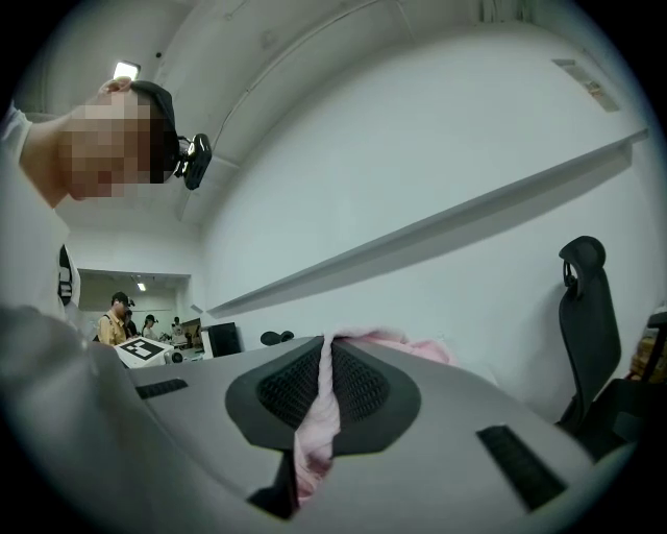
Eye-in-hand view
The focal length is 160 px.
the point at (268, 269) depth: 1.20 m
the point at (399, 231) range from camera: 0.68 m
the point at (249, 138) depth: 1.41 m
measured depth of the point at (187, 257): 2.28 m
